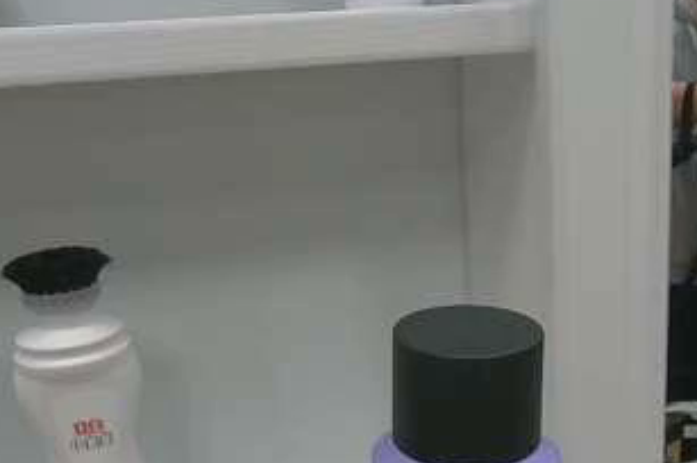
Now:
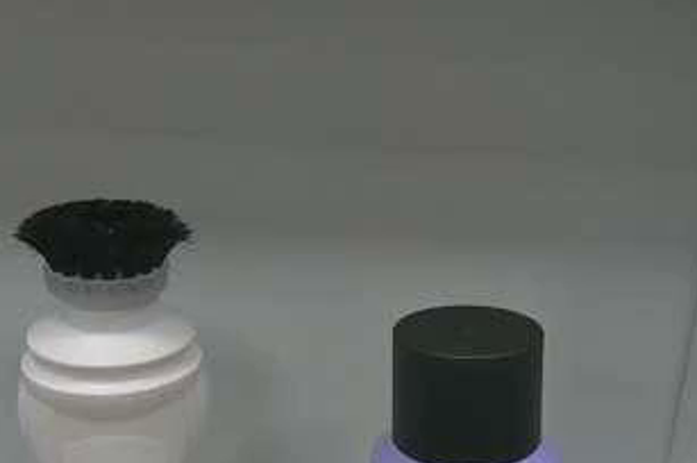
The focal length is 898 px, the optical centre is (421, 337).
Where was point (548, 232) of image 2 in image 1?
[355, 231]
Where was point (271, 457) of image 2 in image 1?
[190, 423]
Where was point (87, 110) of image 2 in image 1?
[21, 197]
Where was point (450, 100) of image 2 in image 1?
[270, 153]
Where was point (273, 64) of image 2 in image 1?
[145, 147]
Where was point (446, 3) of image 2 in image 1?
[255, 89]
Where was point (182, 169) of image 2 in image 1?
[94, 227]
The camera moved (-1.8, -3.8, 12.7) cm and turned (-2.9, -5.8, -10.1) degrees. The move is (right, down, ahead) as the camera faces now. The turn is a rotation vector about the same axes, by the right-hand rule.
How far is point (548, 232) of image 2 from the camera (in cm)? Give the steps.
Same point in image 1: (355, 231)
Lens distortion: small
With the camera's turn undone = (355, 231) rotated by (2.9, 5.8, 10.1) degrees = (469, 183)
Shift in x = 469 - 548 = -79 px
Pixels from centre = 469 - 421 = 48 px
Depth = (focal length * move right - pixels from centre * move ahead) / shift = (898 * (-1.8) - 48 * 12.7) / (-79) = (-1616.4 - 609.6) / (-79) = -2226 / (-79) = 28.2 cm
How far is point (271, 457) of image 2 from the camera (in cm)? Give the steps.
Same point in image 1: (190, 423)
Lens distortion: small
With the camera's turn undone = (190, 423) rotated by (2.9, 5.8, 10.1) degrees = (278, 343)
Shift in y = 343 - 457 = -114 px
Pixels from centre = 343 - 337 = 6 px
Depth = (focal length * move down - pixels from centre * move ahead) / shift = (898 * (-3.8) - 6 * 12.7) / (-114) = (-3412.4 - 76.2) / (-114) = -3488.6 / (-114) = 30.6 cm
